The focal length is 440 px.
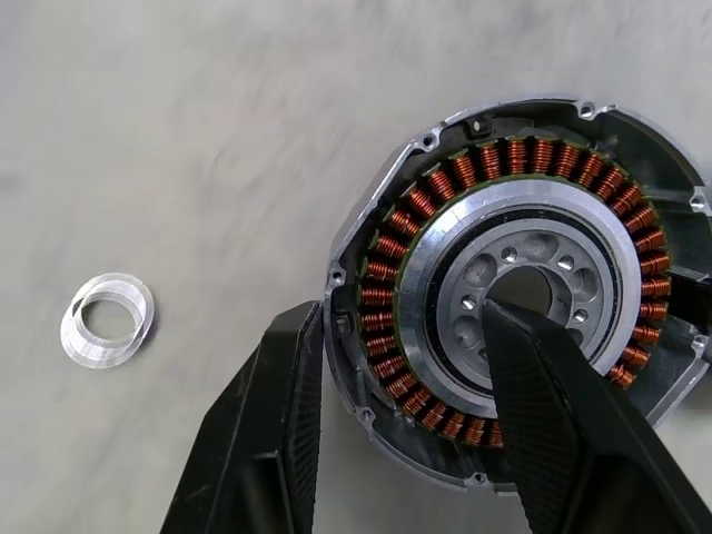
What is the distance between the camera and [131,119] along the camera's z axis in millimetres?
120

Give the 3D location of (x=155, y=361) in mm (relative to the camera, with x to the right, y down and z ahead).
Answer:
(-54, 26, 120)

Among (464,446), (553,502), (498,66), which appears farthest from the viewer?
(498,66)

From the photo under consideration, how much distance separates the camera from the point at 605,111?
0.10 m

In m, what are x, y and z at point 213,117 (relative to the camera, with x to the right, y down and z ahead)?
(-0.039, -0.043, 0.124)

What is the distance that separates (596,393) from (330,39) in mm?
121

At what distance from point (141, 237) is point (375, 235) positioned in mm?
66

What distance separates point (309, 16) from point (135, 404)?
12.5cm

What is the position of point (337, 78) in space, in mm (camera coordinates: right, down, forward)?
(-4, -58, 133)

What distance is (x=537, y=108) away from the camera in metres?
0.10

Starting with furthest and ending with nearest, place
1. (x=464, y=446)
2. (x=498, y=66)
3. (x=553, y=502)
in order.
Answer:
1. (x=498, y=66)
2. (x=464, y=446)
3. (x=553, y=502)

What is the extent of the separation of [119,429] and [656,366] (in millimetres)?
142

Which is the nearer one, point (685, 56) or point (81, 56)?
point (81, 56)

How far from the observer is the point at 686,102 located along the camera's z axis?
6.42 inches

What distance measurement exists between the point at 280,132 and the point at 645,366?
0.12 m

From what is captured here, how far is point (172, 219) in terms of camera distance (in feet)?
0.39

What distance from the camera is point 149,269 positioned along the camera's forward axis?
120 mm

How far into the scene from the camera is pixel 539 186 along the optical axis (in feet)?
0.32

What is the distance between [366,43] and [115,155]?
8.2 centimetres

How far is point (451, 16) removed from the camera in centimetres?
14.5

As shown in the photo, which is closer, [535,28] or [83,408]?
[83,408]

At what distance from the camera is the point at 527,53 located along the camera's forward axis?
151mm

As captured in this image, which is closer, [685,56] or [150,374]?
[150,374]
